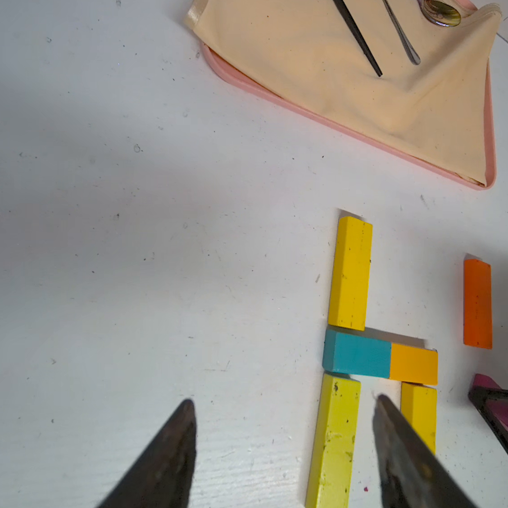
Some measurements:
1. how much sideways and how much vertical for the gripper to target the pink tray near 231,75
1. right by 2 inches, then up by 3 inches
2. left by 2 inches, then up by 3 inches
3. right by 2 inches, then down by 3 inches
4. left by 2 inches, then down by 3 inches
2
2. Distance from the jaw tips to the pink tray near 231,75 along the approach axis?
1. 4 inches
2. 8 inches
3. 1 inch
4. 2 inches
2
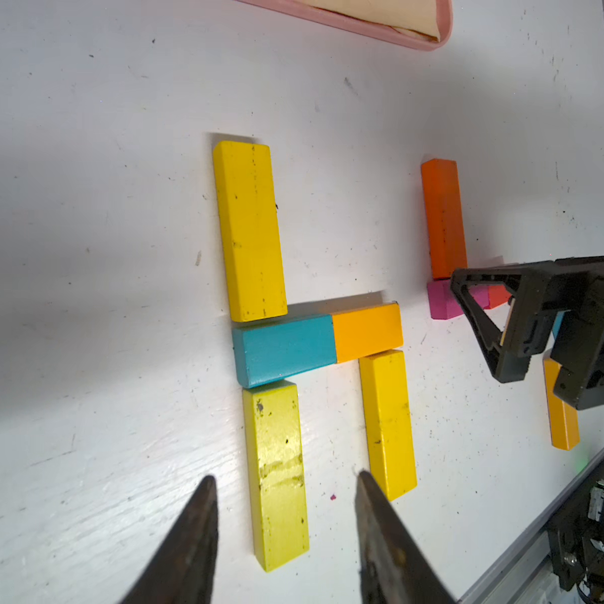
3. how much sideways and how much vertical for the gripper to target the pink tray near 351,21
1. right by 2 inches, then up by 6 inches
2. left by 2 inches, then down by 6 inches
3. right by 2 inches, then down by 6 inches
4. left by 2 inches, then up by 6 inches
1
4. Distance from the jaw tips to the yellow block near 243,164 along the approach axis?
1. 7 inches
2. 5 inches
2
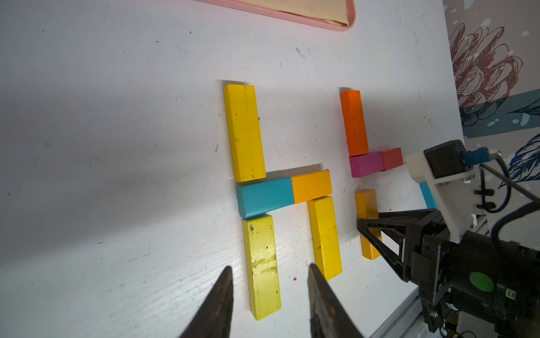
5. how much sideways and how much vertical for the gripper to target the pink tray near 329,26
1. right by 3 inches, then down by 5 inches
2. left by 3 inches, then up by 5 inches
3. right by 3 inches, then up by 5 inches
4. left by 3 inches, then down by 5 inches
3
6. Distance from the jaw tips to the long yellow plank near 321,206 along the approach axis?
1. 21 inches
2. 10 inches
3. 5 inches
4. 43 inches
3
